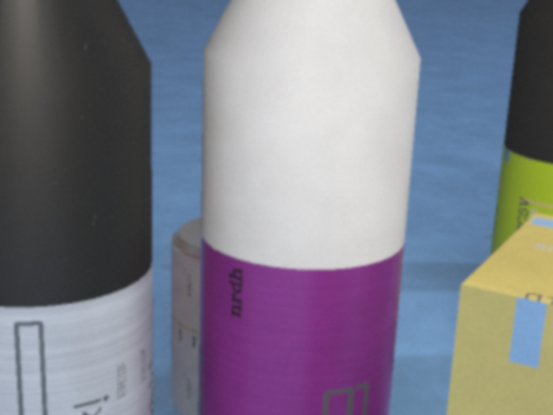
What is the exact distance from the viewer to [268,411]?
15.67 inches

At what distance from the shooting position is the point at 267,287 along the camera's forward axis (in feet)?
1.253

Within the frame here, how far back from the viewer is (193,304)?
1.745 feet

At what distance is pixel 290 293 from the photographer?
1.248 ft

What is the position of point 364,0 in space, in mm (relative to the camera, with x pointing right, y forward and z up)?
(33, 363, 77)

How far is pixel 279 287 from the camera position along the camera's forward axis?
38.0cm

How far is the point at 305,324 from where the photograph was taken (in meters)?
0.384

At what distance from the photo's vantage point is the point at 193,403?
0.550 meters

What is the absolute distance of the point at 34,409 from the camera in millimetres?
344
